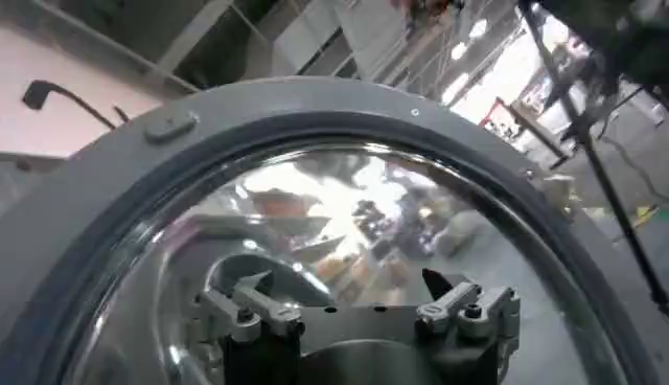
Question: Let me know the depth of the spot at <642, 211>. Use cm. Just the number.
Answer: 142.4

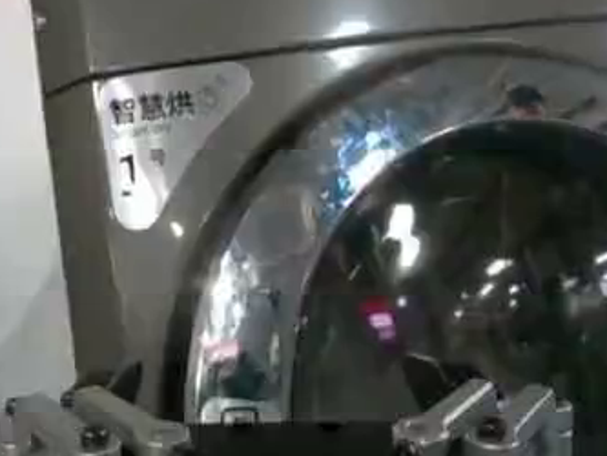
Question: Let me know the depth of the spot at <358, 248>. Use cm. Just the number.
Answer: 48.3

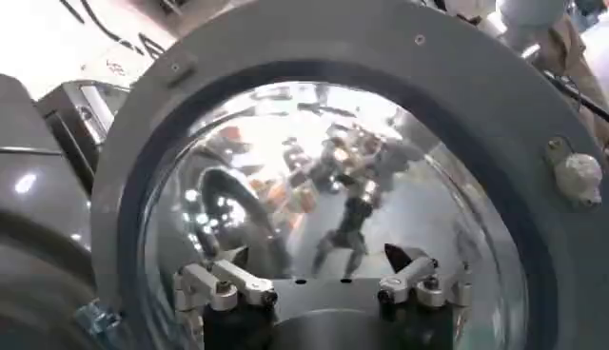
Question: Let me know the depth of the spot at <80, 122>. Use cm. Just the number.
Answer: 56.7

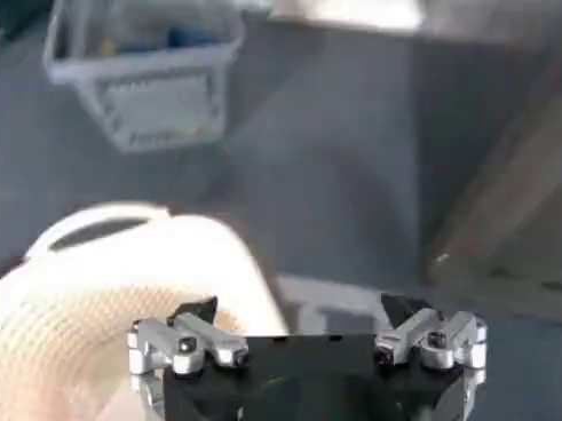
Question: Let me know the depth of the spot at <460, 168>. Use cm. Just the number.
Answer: 79.8

